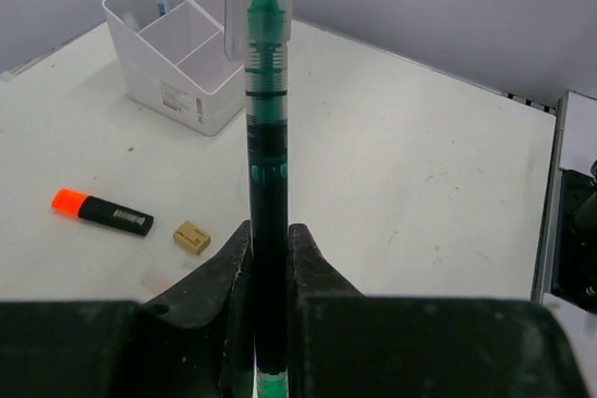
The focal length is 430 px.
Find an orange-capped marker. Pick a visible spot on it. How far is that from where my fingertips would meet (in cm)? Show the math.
Where the fingertips would meet: pixel (275, 232), depth ≈ 14.9 cm
Orange-capped marker: pixel (75, 204), depth ≈ 44.7 cm
Forward = object depth - fingertip depth = 44.7 - 14.9 = 29.8 cm
Right of the fingertips ≈ -22.1 cm
Down from the fingertips ≈ 0.5 cm
Straight-line distance = √(forward² + right² + down²) = √(29.8² + (-22.1)² + 0.5²) = 37.1 cm
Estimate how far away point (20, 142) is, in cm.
50.9
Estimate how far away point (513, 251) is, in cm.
48.6
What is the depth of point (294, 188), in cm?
51.0
